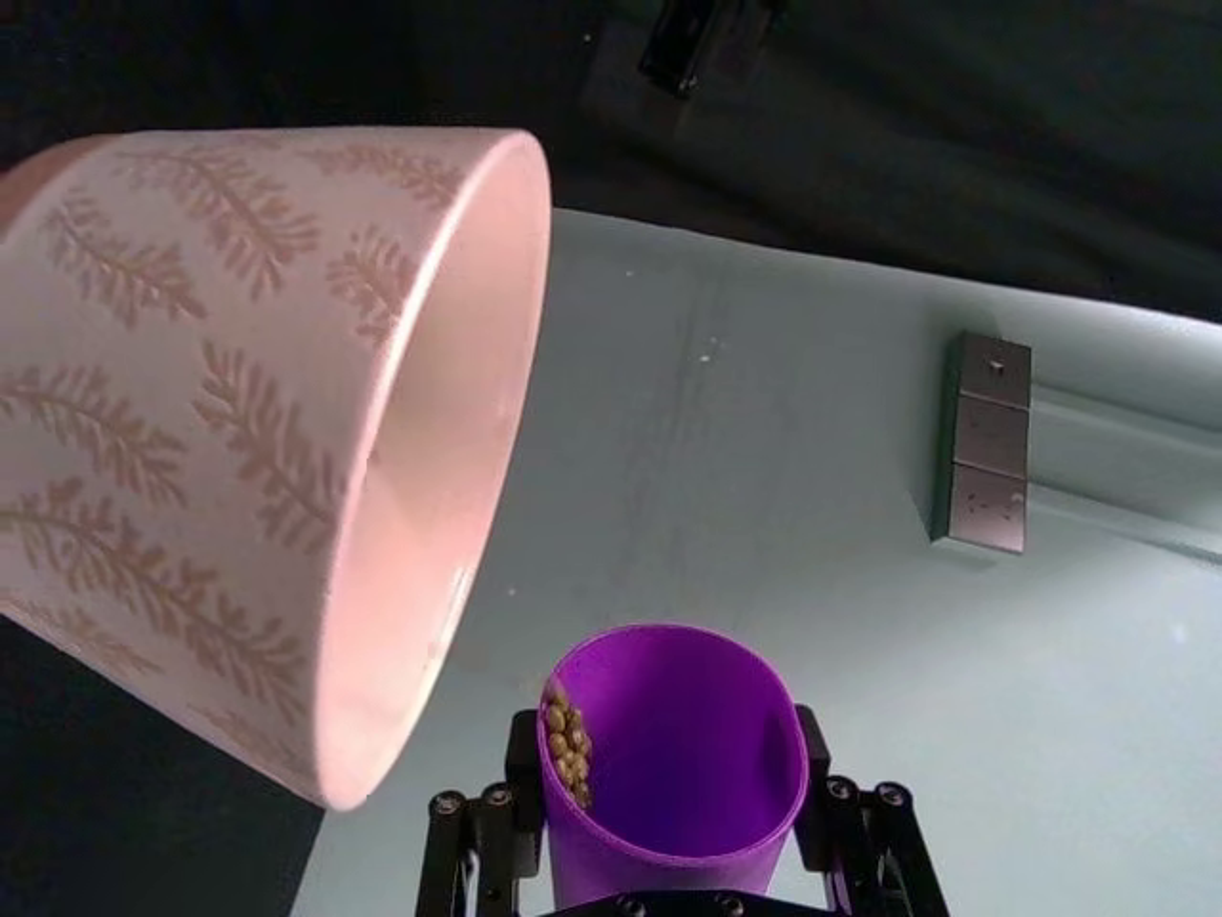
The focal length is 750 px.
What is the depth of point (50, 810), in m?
0.182
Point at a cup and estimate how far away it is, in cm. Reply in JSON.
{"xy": [669, 767], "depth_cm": 16.3}
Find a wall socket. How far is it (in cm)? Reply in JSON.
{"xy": [984, 446], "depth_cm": 85.3}
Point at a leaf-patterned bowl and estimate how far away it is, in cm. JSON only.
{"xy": [231, 440], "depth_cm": 9.1}
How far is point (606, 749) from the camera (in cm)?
16.2
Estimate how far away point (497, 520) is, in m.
0.797
